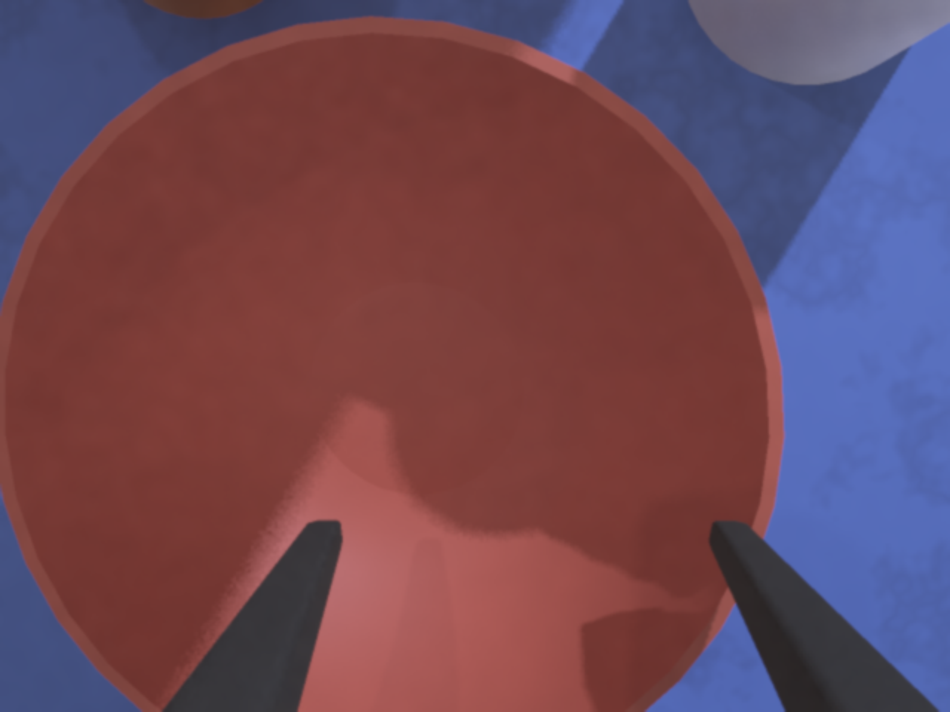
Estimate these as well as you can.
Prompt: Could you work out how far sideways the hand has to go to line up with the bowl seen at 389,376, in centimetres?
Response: 3.7 centimetres to the left

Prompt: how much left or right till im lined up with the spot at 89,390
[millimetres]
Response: 105 millimetres to the left

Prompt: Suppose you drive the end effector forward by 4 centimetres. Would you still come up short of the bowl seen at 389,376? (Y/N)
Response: Y

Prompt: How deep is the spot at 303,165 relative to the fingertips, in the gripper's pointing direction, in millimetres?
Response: 63 millimetres

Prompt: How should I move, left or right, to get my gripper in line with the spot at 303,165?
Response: left

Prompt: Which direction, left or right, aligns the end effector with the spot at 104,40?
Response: left

